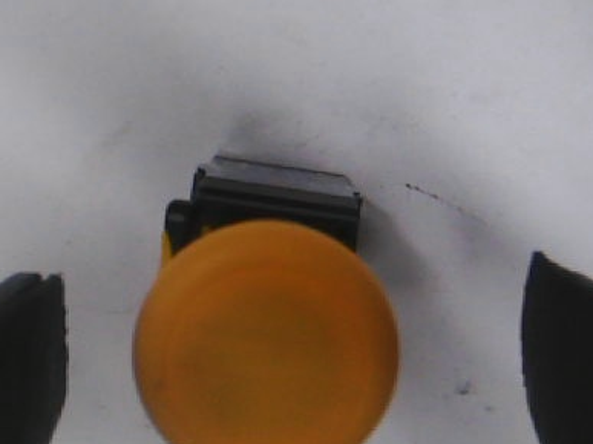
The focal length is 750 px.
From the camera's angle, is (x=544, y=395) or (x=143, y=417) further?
(x=143, y=417)

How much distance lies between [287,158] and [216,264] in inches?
3.01

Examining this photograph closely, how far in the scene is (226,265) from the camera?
106mm

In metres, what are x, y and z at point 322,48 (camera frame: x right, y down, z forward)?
(0.006, -0.041, 0.173)

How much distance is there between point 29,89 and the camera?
17.3 centimetres

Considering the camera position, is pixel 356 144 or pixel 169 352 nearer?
pixel 169 352

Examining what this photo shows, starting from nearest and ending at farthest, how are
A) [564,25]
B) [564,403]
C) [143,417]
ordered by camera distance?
[564,403]
[564,25]
[143,417]

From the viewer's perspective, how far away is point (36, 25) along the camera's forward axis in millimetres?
170

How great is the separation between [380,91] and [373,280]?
77mm

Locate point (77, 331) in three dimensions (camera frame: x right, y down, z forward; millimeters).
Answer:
(-53, 26, 188)

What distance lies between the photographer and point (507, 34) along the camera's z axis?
17.3 cm

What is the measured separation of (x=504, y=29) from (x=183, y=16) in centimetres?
7.5

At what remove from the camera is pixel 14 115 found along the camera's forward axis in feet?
0.57

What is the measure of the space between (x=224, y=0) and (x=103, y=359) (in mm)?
92

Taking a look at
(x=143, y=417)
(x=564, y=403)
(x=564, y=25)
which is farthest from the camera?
(x=143, y=417)

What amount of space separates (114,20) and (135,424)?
0.10 m

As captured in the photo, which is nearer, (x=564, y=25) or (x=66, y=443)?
(x=564, y=25)

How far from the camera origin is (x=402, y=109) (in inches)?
6.96

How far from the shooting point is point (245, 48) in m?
0.17

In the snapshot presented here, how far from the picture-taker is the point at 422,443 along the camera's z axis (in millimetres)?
197

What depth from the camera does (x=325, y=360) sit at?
0.11 m

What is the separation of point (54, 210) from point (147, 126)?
0.03 m

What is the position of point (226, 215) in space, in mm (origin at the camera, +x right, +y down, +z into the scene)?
(-14, -1, 144)
